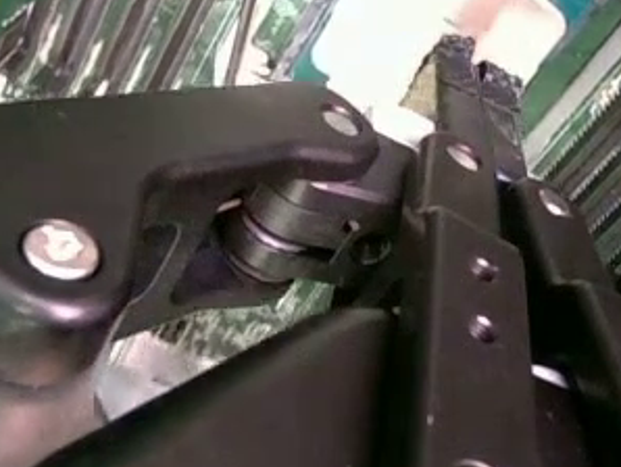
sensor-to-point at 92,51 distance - 18.8cm
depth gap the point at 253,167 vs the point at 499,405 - 2.6cm
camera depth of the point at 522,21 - 16.3cm
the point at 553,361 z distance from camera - 9.8cm
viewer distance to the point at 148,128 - 9.3cm
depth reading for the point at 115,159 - 8.6cm
